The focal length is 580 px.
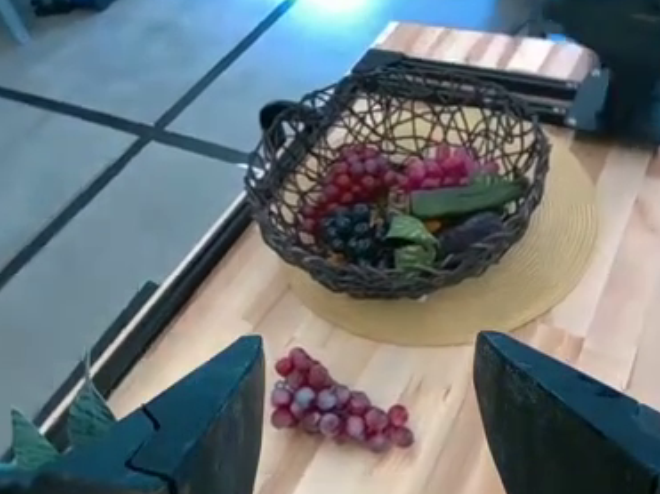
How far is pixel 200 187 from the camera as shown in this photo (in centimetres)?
208.7

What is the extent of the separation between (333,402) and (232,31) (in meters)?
2.658

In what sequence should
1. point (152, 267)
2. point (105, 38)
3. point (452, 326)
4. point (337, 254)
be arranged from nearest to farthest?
point (452, 326)
point (337, 254)
point (152, 267)
point (105, 38)

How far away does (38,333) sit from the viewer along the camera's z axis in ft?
5.774

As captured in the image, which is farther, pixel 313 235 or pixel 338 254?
pixel 313 235

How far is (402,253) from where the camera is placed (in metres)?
0.548

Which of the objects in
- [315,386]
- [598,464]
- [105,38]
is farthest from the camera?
[105,38]

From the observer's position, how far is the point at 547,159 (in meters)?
0.571

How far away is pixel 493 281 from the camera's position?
1.983 ft

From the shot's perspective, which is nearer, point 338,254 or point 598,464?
point 598,464

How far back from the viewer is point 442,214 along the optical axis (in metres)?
0.592

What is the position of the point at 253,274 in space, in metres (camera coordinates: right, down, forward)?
(-0.089, 0.032, 0.666)

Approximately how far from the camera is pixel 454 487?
477 mm

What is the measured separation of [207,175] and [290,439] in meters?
1.714

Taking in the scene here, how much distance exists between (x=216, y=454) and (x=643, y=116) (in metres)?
0.743

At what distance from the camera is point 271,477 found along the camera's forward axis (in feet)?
1.662

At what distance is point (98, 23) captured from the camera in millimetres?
3124

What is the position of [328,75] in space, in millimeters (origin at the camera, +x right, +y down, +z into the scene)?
(-9, -721, 2442)

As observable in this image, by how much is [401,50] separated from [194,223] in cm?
122.5

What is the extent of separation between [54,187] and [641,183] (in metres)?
2.142

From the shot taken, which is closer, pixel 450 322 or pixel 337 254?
pixel 450 322

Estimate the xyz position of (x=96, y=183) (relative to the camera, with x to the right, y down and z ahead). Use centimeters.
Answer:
(-90.0, -24.3, 220.1)

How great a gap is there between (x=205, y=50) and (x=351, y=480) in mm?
2601
